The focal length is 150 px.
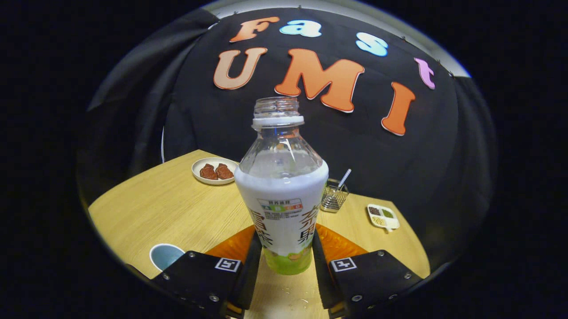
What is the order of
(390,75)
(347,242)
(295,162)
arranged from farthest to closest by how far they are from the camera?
(390,75)
(347,242)
(295,162)

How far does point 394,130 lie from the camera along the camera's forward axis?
20.41 inches

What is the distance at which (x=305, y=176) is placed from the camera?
0.08 meters

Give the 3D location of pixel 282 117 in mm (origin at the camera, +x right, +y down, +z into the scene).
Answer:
(-3, -31, 78)

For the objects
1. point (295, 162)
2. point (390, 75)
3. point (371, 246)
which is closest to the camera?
point (295, 162)

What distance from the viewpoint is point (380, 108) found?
500 millimetres

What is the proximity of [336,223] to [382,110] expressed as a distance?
563 mm

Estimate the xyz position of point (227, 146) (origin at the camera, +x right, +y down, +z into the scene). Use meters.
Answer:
(-0.324, -0.115, 0.726)

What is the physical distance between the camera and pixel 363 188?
645 millimetres

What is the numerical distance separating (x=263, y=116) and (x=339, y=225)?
0.44m

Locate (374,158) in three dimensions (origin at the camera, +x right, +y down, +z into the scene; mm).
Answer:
(397, -36, 583)

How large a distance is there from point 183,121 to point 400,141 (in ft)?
4.02

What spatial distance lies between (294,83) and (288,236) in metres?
0.65

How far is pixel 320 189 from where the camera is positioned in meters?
0.08

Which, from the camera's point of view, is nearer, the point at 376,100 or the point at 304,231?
the point at 304,231

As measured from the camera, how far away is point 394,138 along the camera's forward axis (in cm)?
53.1

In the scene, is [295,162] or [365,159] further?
[365,159]

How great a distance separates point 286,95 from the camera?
1.863ft

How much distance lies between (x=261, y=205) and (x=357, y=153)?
61.2 cm

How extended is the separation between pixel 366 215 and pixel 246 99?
783 millimetres

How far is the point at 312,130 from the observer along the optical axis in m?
0.60

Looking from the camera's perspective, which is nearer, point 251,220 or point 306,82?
point 251,220

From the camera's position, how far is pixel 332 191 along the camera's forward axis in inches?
17.91
